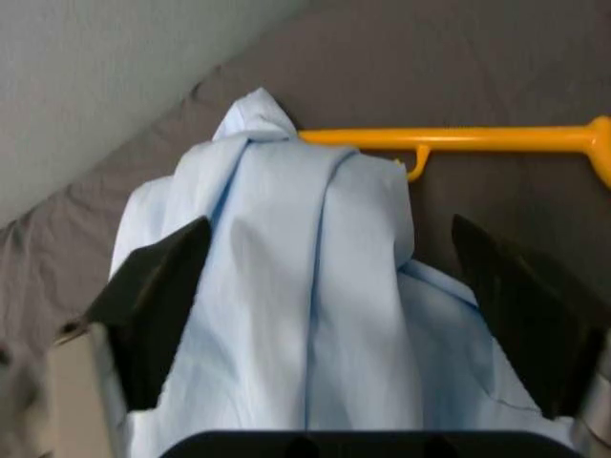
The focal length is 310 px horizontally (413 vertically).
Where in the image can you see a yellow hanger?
(458, 139)

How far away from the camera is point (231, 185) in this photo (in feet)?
0.643

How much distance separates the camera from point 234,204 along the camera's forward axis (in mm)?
186

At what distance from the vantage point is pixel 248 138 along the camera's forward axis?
0.673 feet

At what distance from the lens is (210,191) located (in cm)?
19.2

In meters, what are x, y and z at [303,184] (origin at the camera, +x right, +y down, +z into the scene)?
(0.000, -0.019, 0.175)

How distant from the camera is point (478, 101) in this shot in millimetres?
208

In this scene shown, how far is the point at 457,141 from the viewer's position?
0.197 metres

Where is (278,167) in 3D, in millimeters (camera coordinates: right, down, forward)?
(-15, -28, 187)

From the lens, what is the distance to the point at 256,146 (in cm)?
20.1

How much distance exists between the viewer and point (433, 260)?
19.5cm
